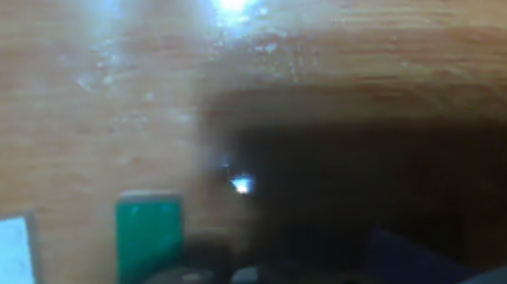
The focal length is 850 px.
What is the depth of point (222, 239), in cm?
22.4
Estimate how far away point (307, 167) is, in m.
0.224
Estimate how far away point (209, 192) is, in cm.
22.3
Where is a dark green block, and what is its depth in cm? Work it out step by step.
Location: (146, 214)
Edge pixels: (116, 244), (182, 244)
Size in pixels = 182 - 116 = 66 px
Physical size ~ 1.7 cm
Distance = focal length * physical size / size in pixels = 850 * 1.7 / 66 = 21.9 cm
